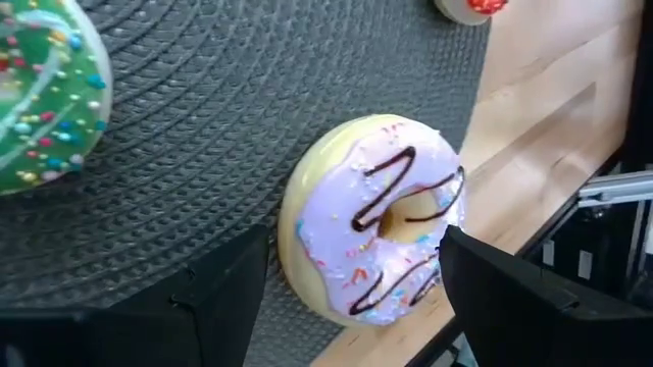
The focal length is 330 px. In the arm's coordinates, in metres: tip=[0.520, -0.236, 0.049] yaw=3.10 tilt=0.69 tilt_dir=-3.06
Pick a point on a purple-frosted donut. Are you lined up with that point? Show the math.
Purple-frosted donut: pixel (377, 218)
Where the gripper would land if it went straight down: (352, 240)
Error right in the picture ≈ 0.010 m
Error up in the picture ≈ 0.006 m
Picture right, in the arm's axes = (cos(yaw), sin(yaw)) = (cos(3.10), sin(3.10)) = (-0.999, 0.042)
Picture up, in the arm's axes = (-sin(yaw), cos(yaw)) = (-0.042, -0.999)
Move = error right × picture right + error up × picture up = 0.010 × (-0.999, 0.042) + 0.006 × (-0.042, -0.999) = (-0.010, -0.006) m
New position = tip + move = (0.520, -0.236) + (-0.010, -0.006) = (0.510, -0.242) m
Length of the move = √((-0.010)² + (-0.006)²) = 0.012 m
Lined up (within 0.02 m)? 0.012 < 0.02, so yes
